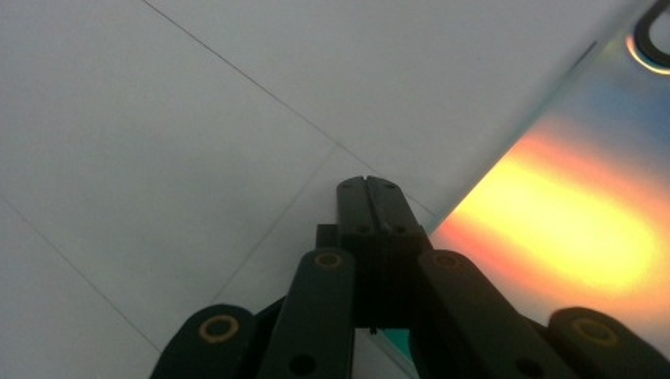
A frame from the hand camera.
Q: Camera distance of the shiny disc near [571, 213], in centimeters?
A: 10.4 cm
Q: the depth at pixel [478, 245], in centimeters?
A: 10.6 cm
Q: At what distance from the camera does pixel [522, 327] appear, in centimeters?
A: 5.2 cm
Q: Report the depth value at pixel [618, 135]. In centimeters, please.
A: 10.5 cm
